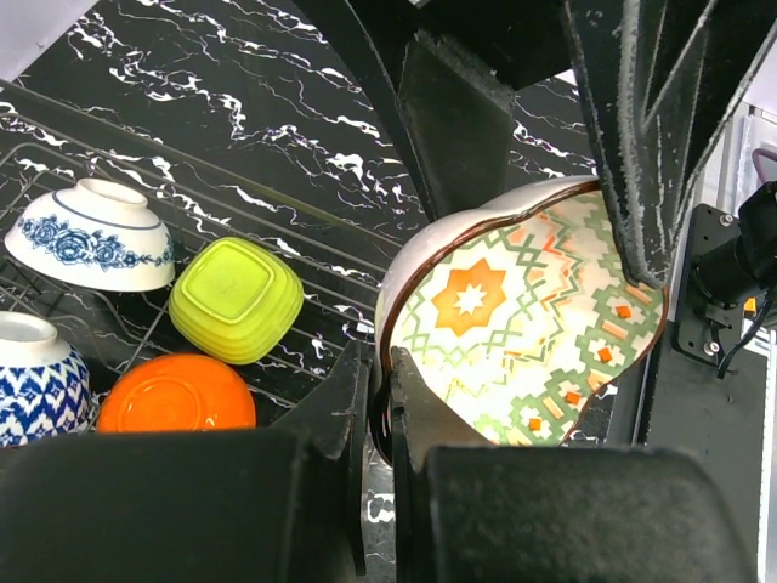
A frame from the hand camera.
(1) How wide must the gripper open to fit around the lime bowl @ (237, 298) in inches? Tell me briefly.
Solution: Close to 4 inches.
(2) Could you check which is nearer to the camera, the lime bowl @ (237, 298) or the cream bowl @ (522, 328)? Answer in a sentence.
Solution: The cream bowl is nearer the lens.
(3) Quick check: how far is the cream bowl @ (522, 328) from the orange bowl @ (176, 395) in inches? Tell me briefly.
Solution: Around 11 inches, point to point.
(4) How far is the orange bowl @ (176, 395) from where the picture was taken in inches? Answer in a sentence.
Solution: The depth is 13 inches.
